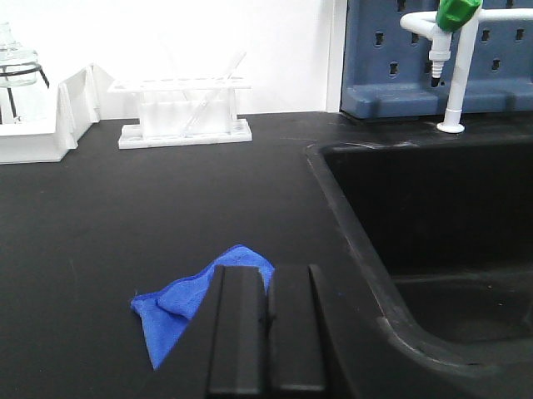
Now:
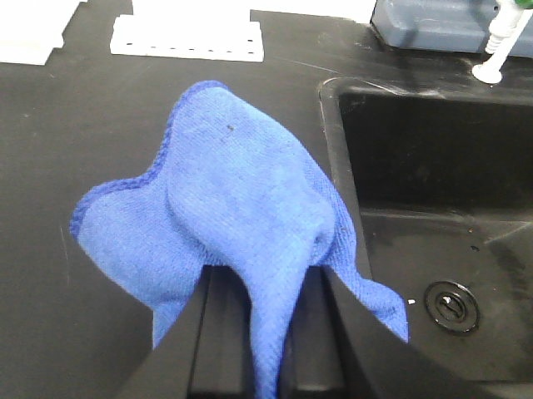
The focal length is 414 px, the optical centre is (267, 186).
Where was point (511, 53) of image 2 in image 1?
[465, 110]
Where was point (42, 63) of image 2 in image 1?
[58, 160]
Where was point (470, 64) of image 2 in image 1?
[434, 124]
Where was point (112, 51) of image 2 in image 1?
[120, 147]
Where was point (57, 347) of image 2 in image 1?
[67, 348]
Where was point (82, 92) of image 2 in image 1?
[94, 173]
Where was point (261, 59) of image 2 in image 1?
[250, 139]
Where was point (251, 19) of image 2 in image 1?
[239, 118]
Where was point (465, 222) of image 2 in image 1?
[480, 278]
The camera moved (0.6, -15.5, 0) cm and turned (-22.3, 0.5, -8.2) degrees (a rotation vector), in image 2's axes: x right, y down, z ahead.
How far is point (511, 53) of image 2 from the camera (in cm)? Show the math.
In image 1: (465, 110)
Lens distortion: small
Without the rotation = (465, 110) rotated by (22.3, -0.5, 8.2) degrees = (513, -42)
Shift in y = -42 - 53 = -95 px
Pixels from centre = -42 - 186 = -228 px
Depth = (focal length * move down - pixels from centre * move ahead) / shift = (414 * (-15.5) - (-228) * 0) / (-95) = (-6417 - 0) / (-95) = -6417 / (-95) = 67.5 cm
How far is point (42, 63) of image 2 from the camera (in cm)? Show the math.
In image 1: (58, 160)
Lens distortion: small
Without the rotation = (58, 160) rotated by (22.3, -0.5, 8.2) degrees = (46, -51)
Shift in y = -51 - 63 = -114 px
Pixels from centre = -51 - 186 = -237 px
Depth = (focal length * move down - pixels from centre * move ahead) / shift = (414 * (-15.5) - (-237) * 0) / (-114) = (-6417 - 0) / (-114) = -6417 / (-114) = 56.3 cm
